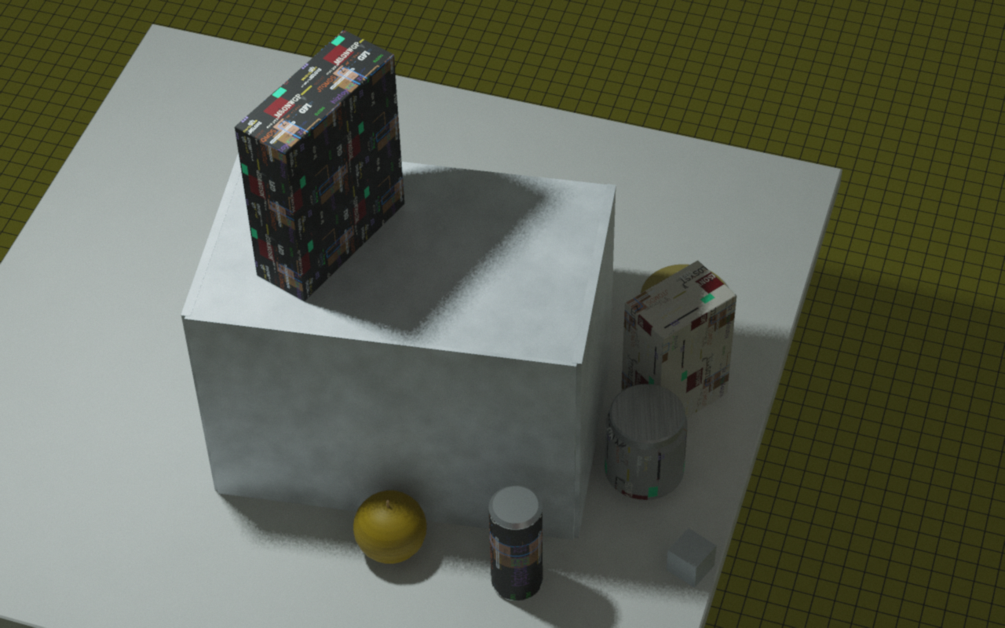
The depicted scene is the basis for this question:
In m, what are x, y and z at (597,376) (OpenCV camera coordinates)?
(0.098, 0.065, 2.278)

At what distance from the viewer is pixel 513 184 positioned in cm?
222.9

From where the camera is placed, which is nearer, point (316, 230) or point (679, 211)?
point (316, 230)

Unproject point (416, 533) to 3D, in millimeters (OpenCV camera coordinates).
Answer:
(-88, 224, 2233)

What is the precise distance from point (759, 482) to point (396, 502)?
98.9cm

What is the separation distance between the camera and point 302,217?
2052mm

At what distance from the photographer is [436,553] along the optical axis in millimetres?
2276

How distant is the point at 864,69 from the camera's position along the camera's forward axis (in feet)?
12.014

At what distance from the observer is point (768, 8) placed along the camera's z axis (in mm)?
3767

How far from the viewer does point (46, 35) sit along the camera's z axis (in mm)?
3749

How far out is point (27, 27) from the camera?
3.765 meters

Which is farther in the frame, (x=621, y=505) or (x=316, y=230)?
(x=621, y=505)

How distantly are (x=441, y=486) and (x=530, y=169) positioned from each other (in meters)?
0.534

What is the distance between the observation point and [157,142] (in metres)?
2.683

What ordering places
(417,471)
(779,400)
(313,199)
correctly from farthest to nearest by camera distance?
(779,400) → (417,471) → (313,199)

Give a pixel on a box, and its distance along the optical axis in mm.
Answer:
(322,164), 2038 mm

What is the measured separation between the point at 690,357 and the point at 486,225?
0.278 metres

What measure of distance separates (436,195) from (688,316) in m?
0.291
